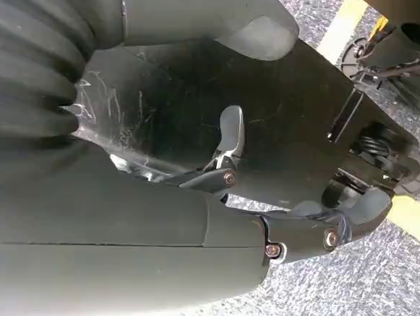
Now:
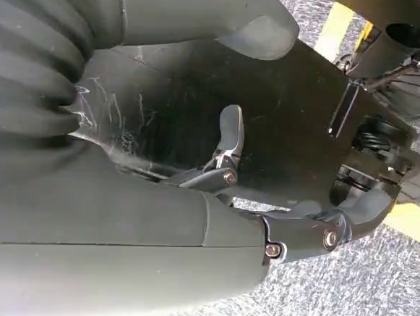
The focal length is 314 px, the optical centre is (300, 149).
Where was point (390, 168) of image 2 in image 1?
[385, 176]
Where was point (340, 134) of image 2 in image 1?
[339, 140]
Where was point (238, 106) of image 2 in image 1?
[239, 107]
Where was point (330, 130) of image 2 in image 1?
[329, 134]
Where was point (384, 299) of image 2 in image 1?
[369, 284]
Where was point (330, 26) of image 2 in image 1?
[348, 6]
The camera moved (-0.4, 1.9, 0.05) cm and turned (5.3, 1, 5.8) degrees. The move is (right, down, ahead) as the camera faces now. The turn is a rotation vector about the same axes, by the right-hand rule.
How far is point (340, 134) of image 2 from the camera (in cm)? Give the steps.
In image 1: (339, 140)
Lens distortion: small
Without the rotation = (339, 140) rotated by (-5.3, -1, -5.8) degrees = (334, 165)
Disparity in y = 165 - 134 = 31 px
Pixels from centre = 165 - 149 = 16 px
Depth = (focal length * move down - pixels from centre * move ahead) / disparity = (314 * 1.9 - 16 * 0.05) / 31 = (596.6 - 0.8) / 31 = 595.8 / 31 = 19.2 cm
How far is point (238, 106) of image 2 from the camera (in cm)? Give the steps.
In image 1: (239, 107)
Lens distortion: small
Without the rotation = (239, 107) rotated by (-5.3, -1, -5.8) degrees = (231, 143)
Disparity in y = 143 - 106 = 37 px
Pixels from centre = 143 - 149 = -6 px
Depth = (focal length * move down - pixels from centre * move ahead) / disparity = (314 * 1.9 - (-6) * 0.05) / 37 = (596.6 - (-0.3)) / 37 = 596.9 / 37 = 16.1 cm
